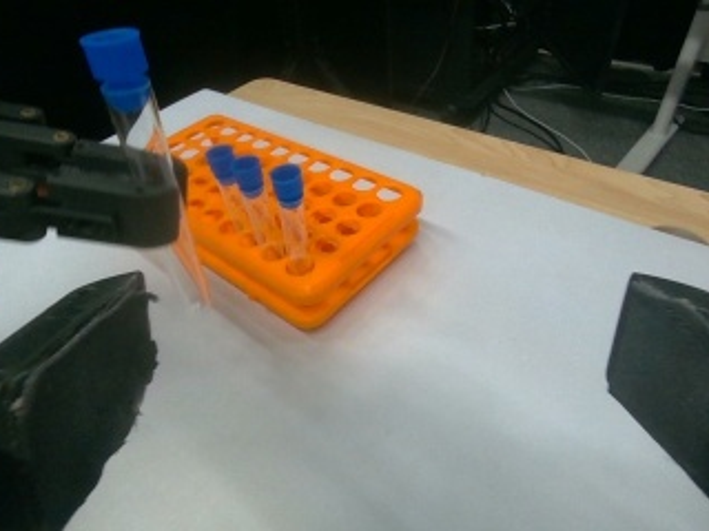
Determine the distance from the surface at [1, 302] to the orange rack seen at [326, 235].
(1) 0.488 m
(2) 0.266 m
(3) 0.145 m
2

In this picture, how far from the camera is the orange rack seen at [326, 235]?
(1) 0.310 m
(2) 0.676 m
1

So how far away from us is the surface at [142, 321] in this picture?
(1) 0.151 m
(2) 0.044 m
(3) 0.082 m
3

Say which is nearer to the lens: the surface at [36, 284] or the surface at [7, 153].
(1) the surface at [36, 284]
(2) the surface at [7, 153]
2

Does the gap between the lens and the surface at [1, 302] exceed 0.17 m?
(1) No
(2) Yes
2

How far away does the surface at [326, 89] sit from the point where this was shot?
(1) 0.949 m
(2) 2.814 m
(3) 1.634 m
3

